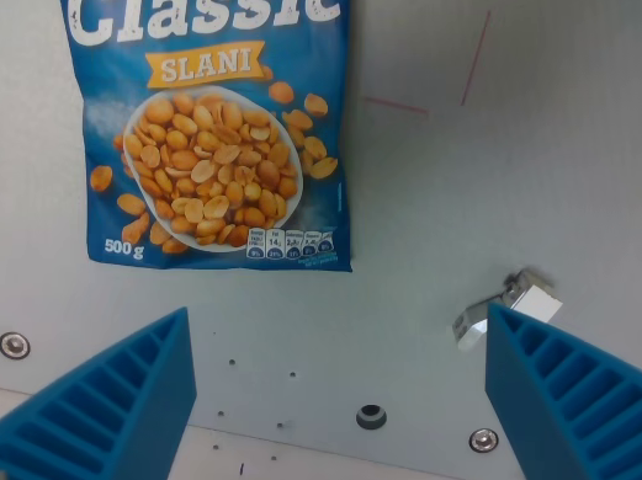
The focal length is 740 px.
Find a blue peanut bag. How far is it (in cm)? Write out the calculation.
Position in the image: (208, 69)
Endpoints: (84, 119), (340, 119)
Apparent size = 340 - 84 = 256 px
Physical size: about 12.5 cm
Distance from the camera = focal length * physical size / apparent size = 740 * 12.5 / 256 = 36.1 cm
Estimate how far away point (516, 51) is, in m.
0.367
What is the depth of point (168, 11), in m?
0.329
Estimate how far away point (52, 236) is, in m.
0.407
